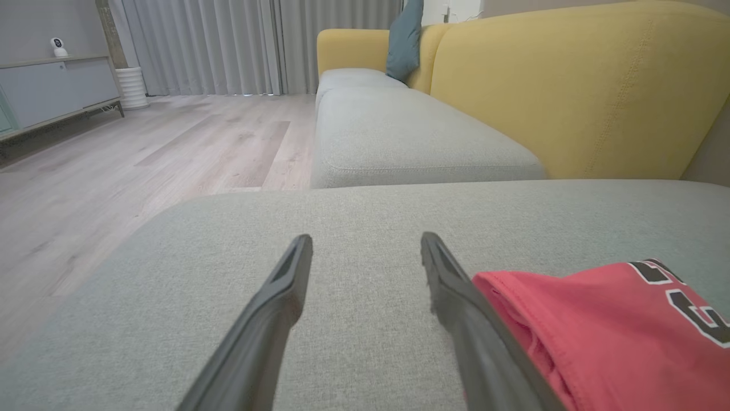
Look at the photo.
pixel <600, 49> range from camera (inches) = 21.9
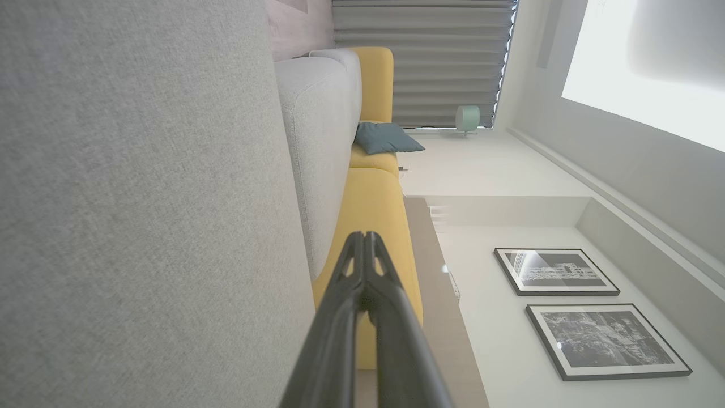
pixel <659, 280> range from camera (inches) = 58.6
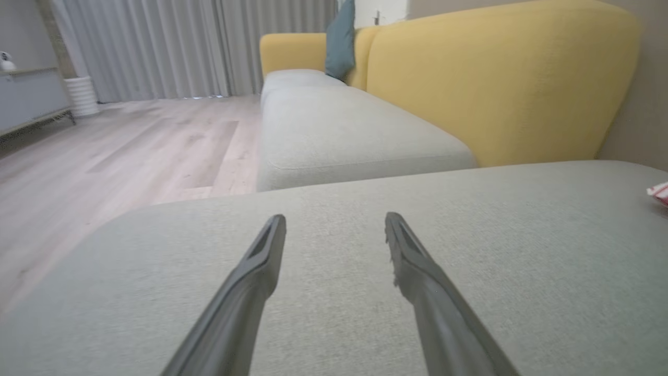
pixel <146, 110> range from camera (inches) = 102.3
